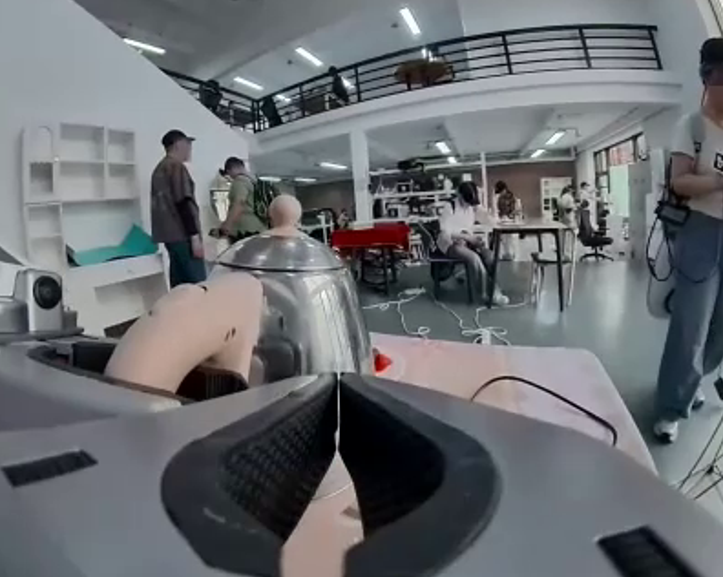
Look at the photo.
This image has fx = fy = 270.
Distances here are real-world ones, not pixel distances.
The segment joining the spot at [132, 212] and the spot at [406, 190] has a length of 377 cm.
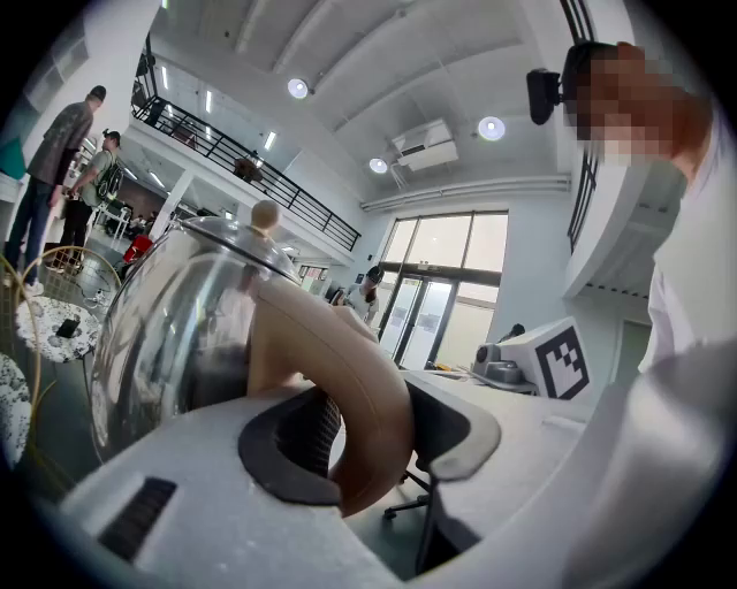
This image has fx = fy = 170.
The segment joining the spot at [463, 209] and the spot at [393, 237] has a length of 235 cm.
